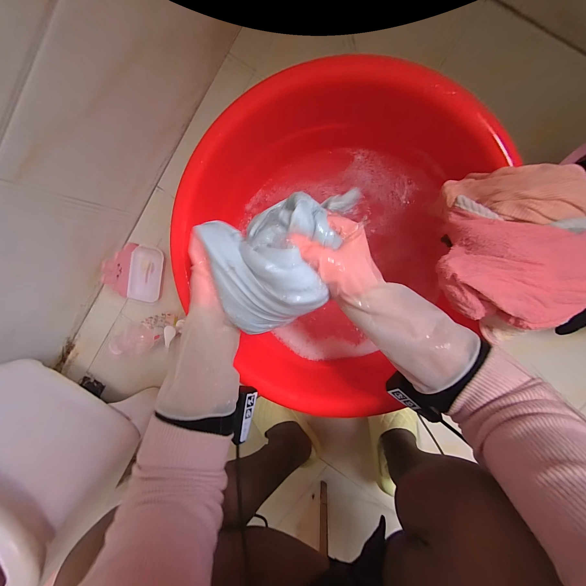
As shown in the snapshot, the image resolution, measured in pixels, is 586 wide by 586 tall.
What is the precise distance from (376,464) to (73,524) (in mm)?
564

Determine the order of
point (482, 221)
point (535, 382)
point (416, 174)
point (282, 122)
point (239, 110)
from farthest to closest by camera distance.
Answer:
point (416, 174), point (282, 122), point (239, 110), point (482, 221), point (535, 382)

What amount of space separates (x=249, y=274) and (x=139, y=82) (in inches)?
18.47

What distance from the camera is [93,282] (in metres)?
0.643

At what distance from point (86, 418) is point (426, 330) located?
2.051 feet

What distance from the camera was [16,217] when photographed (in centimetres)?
41.6

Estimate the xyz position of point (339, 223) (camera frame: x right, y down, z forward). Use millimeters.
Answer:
(48, -72, 260)

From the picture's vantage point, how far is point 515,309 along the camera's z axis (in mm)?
306

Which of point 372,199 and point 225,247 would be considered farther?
point 372,199

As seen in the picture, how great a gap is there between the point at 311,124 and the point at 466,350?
0.425 meters

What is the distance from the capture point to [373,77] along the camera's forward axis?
1.199 feet

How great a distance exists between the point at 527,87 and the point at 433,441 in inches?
32.00

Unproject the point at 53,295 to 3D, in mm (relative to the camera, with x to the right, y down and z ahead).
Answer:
(-543, 6, 573)

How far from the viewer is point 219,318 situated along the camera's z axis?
1.002 feet

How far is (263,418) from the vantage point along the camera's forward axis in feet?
1.953

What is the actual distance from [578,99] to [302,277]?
0.712m

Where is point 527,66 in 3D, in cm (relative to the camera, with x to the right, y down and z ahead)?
(49.2, -47.4, 52.8)

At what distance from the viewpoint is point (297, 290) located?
0.243 m

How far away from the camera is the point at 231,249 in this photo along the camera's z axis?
268mm

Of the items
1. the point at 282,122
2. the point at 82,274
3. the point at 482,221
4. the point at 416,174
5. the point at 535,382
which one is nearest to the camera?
the point at 535,382

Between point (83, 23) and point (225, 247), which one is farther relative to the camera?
point (83, 23)

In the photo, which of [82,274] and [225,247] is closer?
[225,247]

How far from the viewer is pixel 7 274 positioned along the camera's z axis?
46.0 cm
